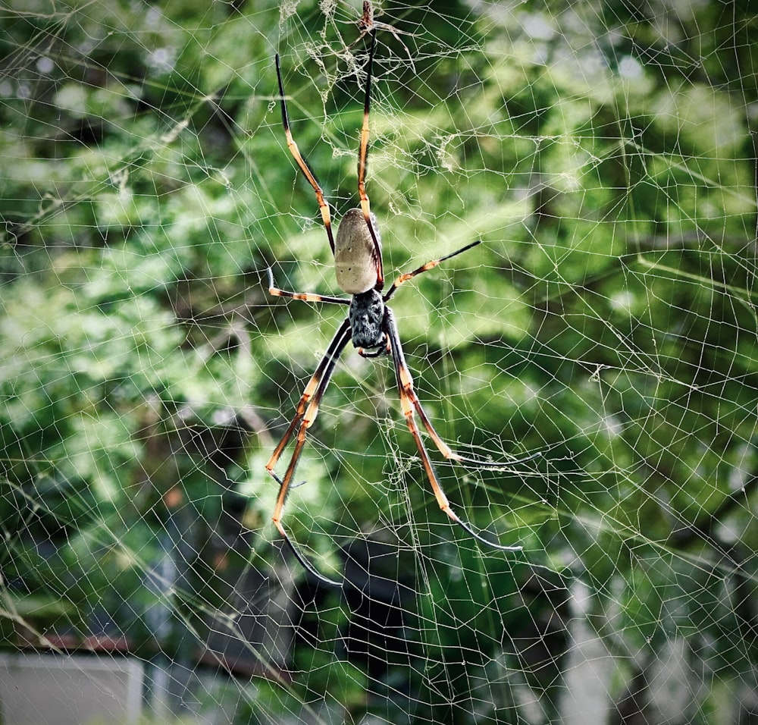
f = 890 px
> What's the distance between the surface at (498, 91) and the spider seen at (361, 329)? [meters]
0.111m
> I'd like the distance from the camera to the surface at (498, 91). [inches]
Depth: 10.5in.
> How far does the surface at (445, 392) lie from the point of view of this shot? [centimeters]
It's roughly 27.3cm from the lens.
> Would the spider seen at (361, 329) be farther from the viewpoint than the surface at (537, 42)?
no
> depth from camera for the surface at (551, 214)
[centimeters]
Somewhere near 26.7cm.
